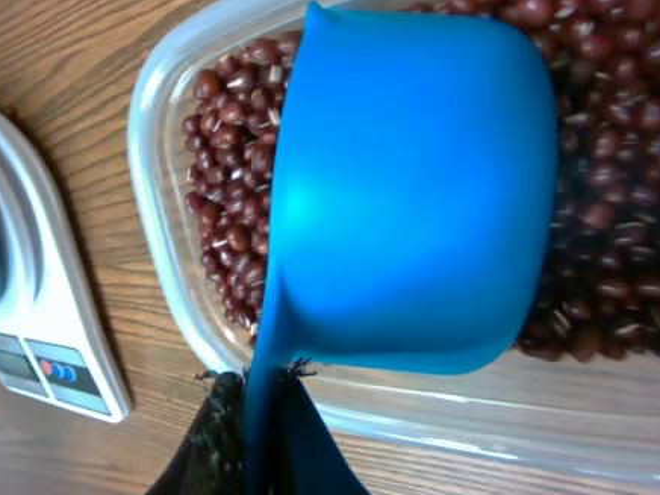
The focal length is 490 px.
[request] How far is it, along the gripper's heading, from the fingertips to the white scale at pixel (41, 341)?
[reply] ~7.5 inches
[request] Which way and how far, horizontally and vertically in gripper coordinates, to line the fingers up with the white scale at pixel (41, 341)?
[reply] Left 6.1 inches, down 5.4 inches
